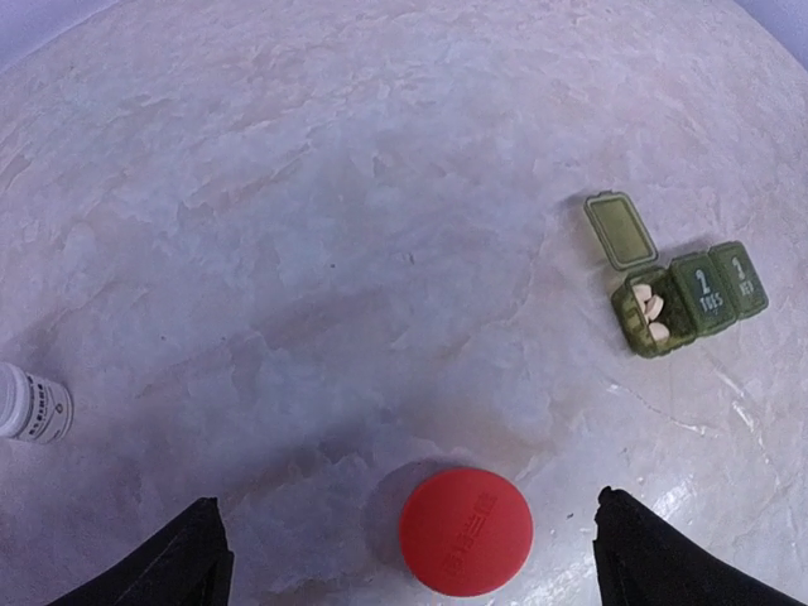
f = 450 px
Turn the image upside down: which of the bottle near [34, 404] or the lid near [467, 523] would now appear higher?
The lid
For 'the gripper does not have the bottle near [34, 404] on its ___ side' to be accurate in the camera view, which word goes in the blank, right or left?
Right
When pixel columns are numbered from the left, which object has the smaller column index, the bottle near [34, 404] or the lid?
The bottle
